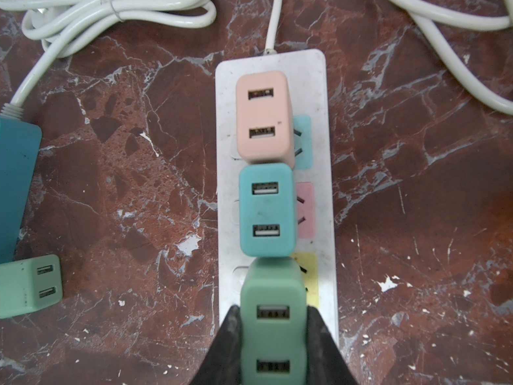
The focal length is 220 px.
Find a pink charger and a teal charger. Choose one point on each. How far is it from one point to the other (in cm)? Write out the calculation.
Pink charger: at (264, 116), depth ≈ 10.5 cm
Teal charger: at (267, 209), depth ≈ 10.1 cm
Difference across the image ≈ 4.1 cm
Depth difference = 10.5 - 10.1 = 0.4 cm
Straight-line distance = sqrt(difference across the image^2 + depth difference^2) = sqrt(4.1^2 + 0.4^2) = 4.1 cm
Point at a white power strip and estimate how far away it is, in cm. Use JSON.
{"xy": [227, 202], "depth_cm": 15.3}
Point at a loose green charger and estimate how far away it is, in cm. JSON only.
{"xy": [22, 285], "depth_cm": 17.9}
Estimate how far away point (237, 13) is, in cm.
19.3
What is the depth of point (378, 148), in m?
0.169
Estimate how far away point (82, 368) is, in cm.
19.5
